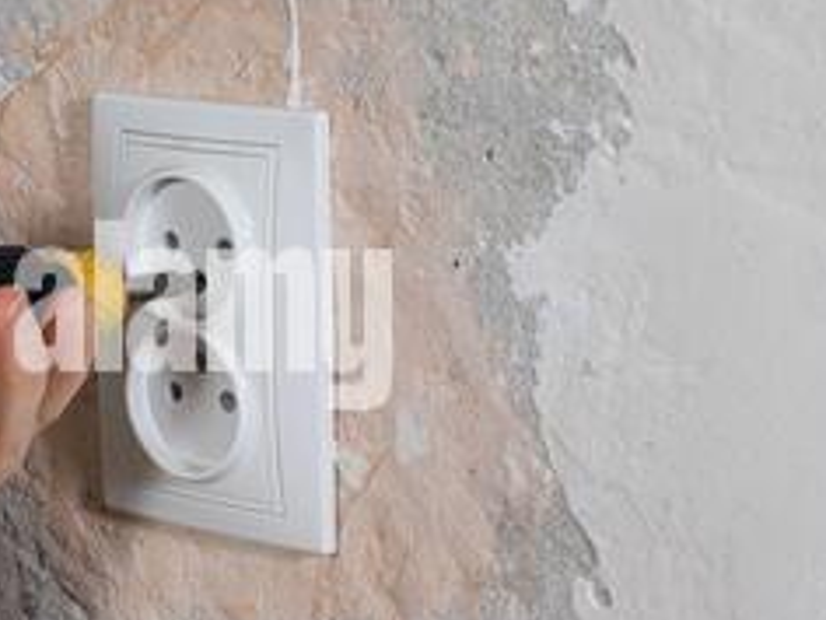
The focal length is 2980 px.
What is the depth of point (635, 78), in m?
0.693
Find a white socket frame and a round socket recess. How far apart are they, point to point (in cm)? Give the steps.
White socket frame: at (274, 397), depth: about 77.0 cm
Round socket recess: at (187, 404), depth: about 79.1 cm
Difference in the image plane: about 2.3 cm
Depth difference = 79.1 - 77.0 = 2.1 cm
Straight-line distance = sqrt(difference in the image plane^2 + depth difference^2) = sqrt(2.3^2 + 2.1^2) = 3.1 cm
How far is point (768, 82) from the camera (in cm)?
67.3
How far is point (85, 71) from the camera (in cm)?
80.2
